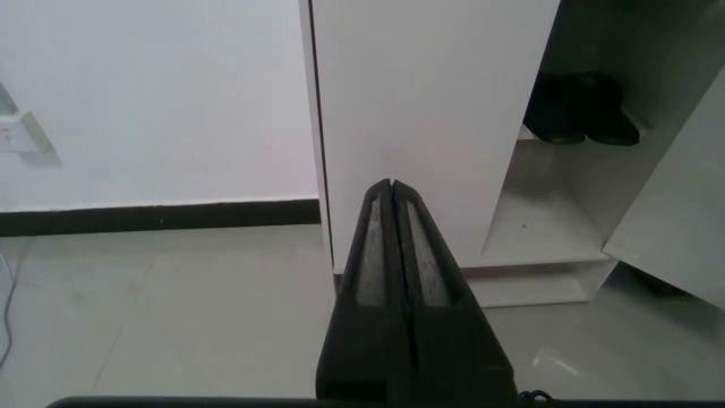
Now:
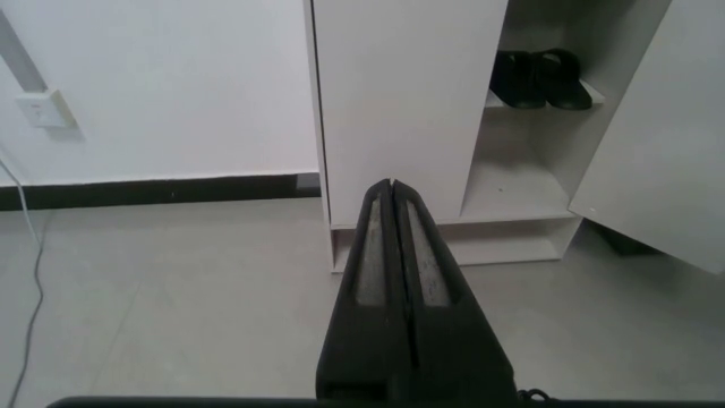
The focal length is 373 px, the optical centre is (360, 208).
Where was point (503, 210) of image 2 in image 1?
[528, 251]
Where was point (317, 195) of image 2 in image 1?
[318, 221]
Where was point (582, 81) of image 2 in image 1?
[626, 110]
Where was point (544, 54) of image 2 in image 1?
[581, 77]
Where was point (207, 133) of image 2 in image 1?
[198, 157]
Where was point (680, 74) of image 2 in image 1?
out of view
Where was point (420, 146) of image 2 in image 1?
[439, 189]
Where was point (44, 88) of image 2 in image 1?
[14, 110]
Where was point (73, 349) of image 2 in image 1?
out of view
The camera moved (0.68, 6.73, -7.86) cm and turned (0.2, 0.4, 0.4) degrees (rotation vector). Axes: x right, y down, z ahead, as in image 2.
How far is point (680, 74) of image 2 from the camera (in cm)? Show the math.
In image 1: out of view, so can't triangulate
Depth by eye ≈ 47.3 cm
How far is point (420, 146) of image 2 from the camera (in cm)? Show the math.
In image 1: (439, 189)
Lens distortion: small
With the camera's turn undone = (439, 189) rotated by (-0.2, -0.4, -0.4) degrees = (436, 190)
Parallax in y = 190 − 146 = 44 px
Pixels from centre = 190 − 208 = -18 px
Depth = (focal length × move down − pixels from centre × move ahead) / parallax = (373 × 6.73 − (-18) × (-7.86)) / 44 = (2510.29 − 141.48) / 44 = 2368.81 / 44 = 53.8 cm
